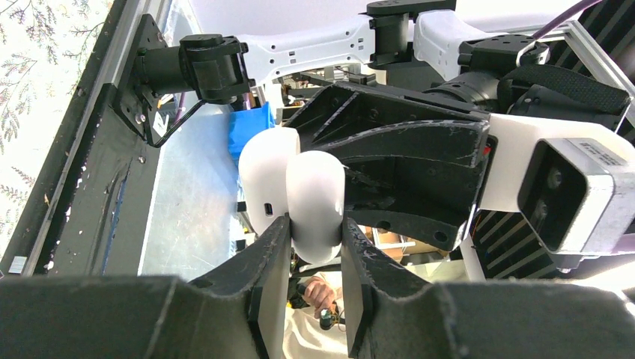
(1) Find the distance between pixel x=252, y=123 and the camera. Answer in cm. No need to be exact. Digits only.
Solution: 87
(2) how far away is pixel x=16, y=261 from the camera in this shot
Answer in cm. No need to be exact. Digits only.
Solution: 25
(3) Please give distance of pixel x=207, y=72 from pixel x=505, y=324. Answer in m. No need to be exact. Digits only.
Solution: 0.45
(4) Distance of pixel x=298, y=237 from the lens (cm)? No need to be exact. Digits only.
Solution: 14
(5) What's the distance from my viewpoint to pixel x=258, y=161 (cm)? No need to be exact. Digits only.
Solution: 13
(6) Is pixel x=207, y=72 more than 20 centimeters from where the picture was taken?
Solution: yes
